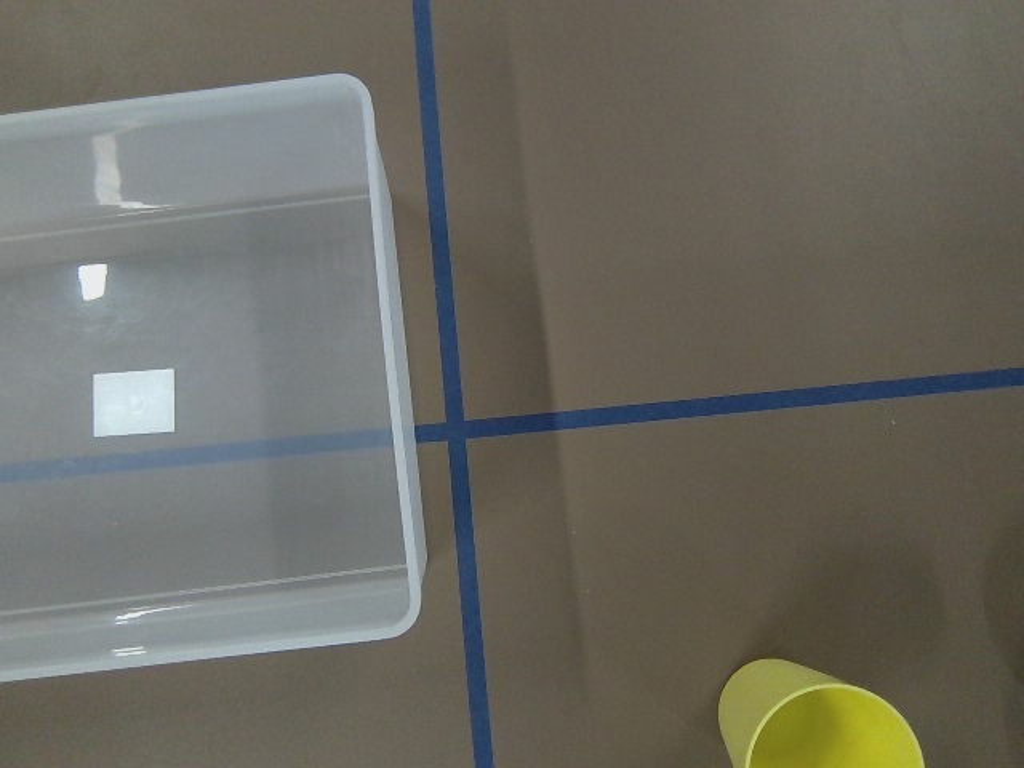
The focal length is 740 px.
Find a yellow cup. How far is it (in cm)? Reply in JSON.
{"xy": [805, 719], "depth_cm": 39.4}
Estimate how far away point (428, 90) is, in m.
0.433
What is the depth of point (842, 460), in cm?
41.0
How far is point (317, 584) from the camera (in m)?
0.400
